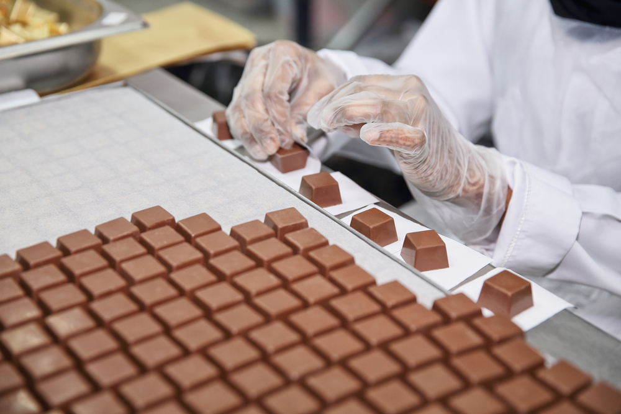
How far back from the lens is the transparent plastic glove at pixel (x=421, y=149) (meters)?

0.614 m

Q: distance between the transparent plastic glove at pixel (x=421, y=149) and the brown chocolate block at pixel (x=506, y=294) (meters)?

0.134 m

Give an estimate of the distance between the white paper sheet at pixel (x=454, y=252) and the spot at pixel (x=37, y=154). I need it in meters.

0.318 m

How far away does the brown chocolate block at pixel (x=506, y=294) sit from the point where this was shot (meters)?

0.526 m

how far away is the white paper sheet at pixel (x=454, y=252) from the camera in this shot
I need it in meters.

0.588 m

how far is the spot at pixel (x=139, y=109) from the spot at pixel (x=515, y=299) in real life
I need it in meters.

0.361 m

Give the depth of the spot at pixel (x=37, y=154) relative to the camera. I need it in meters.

0.658 m

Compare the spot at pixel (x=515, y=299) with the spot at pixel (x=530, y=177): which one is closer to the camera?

The spot at pixel (x=515, y=299)

